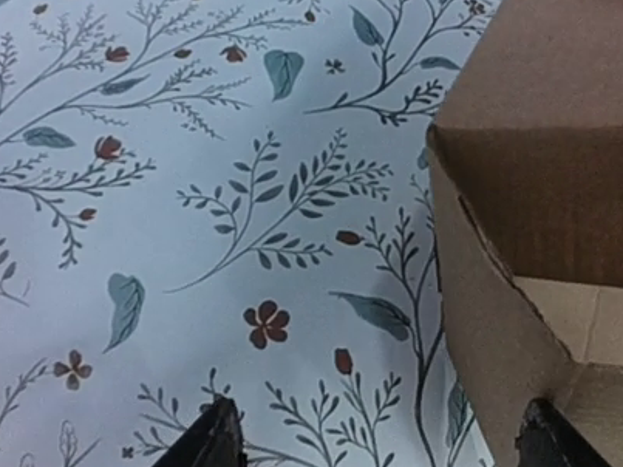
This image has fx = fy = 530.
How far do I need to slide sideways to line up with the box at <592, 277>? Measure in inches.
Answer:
right: 2.1
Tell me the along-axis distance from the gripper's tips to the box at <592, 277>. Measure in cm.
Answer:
3.6
